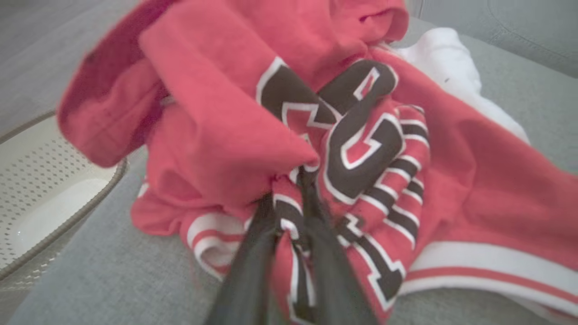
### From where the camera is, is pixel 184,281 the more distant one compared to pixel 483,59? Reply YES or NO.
NO

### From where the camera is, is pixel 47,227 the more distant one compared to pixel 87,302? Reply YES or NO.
YES

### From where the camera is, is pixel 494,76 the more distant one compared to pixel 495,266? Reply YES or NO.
YES

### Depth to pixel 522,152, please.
about 78 millimetres

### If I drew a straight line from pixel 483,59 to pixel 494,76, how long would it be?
about 23 millimetres

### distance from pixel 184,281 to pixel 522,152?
about 143 millimetres

